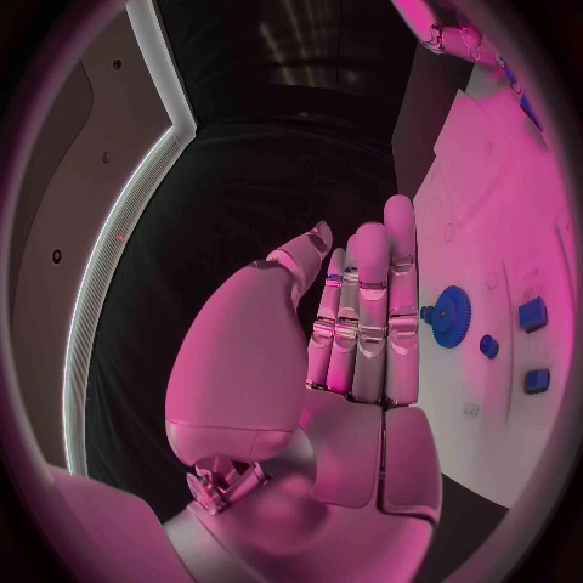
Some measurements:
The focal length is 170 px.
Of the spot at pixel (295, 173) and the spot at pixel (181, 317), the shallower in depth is the spot at pixel (181, 317).
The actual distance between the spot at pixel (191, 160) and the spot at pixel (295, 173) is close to 939 millimeters.
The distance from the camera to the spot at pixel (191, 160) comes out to 1050 millimeters.
